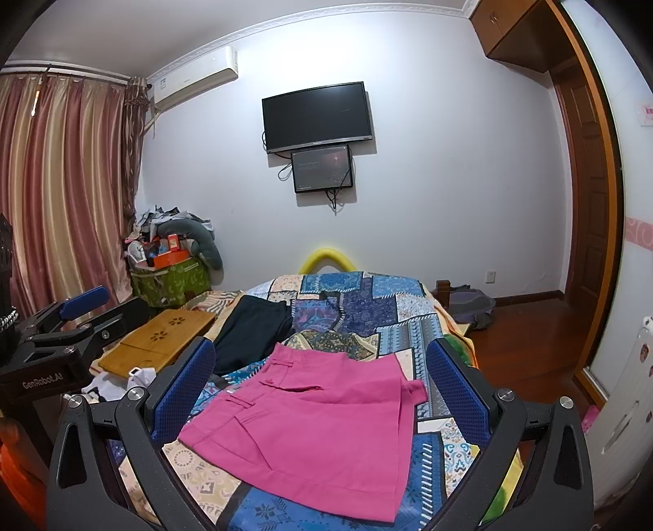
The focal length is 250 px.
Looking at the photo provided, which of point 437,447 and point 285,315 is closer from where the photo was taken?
point 437,447

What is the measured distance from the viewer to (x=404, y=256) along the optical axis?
170.4cm

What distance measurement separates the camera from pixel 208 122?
165.8cm

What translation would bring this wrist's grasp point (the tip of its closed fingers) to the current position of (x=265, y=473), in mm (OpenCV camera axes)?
(-64, 203, 93)

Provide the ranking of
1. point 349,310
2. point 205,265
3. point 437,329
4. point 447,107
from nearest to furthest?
point 437,329
point 349,310
point 447,107
point 205,265

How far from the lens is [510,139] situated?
1276 mm

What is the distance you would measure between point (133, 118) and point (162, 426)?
8.737 feet

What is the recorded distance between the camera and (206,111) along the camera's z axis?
1630 millimetres

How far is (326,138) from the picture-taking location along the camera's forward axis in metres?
1.498

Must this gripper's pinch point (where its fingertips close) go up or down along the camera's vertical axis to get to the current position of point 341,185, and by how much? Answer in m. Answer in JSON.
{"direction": "up", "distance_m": 0.588}

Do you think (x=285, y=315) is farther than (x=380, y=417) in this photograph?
Yes

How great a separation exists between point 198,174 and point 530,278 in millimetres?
2874

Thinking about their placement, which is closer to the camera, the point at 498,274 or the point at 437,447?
the point at 437,447

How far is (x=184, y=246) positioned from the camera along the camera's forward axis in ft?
5.692

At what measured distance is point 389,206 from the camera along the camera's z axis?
1624mm

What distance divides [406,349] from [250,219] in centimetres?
154.8

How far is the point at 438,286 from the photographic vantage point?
42.66 inches

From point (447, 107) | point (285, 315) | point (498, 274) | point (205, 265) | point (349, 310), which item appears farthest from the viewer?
point (205, 265)

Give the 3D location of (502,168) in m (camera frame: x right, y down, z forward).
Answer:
(1.334, -0.743, 1.363)

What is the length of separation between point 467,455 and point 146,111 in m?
3.015

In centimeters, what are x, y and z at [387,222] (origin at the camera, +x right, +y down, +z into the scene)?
(46.7, -32.7, 165.7)

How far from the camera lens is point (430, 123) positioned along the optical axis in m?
1.391

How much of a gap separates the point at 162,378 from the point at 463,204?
1.859 m

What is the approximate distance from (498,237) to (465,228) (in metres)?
0.302

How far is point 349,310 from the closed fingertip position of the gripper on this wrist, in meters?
0.777

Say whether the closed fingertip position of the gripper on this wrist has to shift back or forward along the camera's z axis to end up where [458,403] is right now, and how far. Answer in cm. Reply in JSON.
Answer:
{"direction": "back", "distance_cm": 4.7}

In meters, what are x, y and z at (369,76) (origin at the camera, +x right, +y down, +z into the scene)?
(0.352, -1.357, 1.361)
